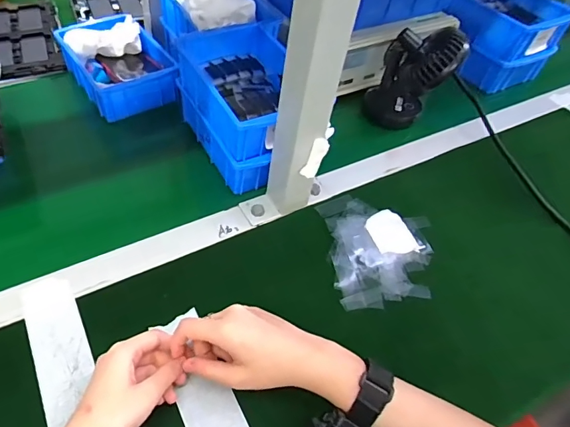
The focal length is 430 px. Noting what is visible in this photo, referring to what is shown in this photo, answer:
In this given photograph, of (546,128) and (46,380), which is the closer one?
(46,380)

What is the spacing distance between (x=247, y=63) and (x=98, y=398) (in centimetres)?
47.4

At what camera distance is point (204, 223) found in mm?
534

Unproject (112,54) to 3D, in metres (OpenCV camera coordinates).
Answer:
(-0.288, -0.263, 0.675)

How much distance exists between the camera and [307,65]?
39.4cm

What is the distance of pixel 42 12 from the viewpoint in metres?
0.821

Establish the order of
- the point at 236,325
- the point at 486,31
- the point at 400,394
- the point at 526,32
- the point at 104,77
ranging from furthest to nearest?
the point at 486,31 → the point at 526,32 → the point at 104,77 → the point at 400,394 → the point at 236,325

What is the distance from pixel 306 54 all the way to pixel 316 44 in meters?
0.016

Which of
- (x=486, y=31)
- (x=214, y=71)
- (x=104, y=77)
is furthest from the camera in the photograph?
(x=486, y=31)

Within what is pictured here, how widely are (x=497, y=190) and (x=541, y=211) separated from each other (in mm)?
65

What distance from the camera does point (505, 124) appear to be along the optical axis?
119.5 centimetres

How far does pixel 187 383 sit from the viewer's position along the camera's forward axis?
39.8 cm

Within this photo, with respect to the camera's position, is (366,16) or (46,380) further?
(366,16)

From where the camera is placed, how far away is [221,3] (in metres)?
0.681

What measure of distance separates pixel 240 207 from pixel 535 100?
33.76 inches

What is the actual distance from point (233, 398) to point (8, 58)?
0.689 metres

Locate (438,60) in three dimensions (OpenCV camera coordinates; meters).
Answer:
(0.205, -0.211, 0.621)

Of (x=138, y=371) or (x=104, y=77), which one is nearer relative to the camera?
(x=138, y=371)

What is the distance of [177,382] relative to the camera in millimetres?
391

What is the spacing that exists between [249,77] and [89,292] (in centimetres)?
35.2

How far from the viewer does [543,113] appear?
1079 millimetres

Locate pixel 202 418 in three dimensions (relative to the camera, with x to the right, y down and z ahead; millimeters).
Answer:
(-78, 188, 385)

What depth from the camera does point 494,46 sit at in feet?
2.648
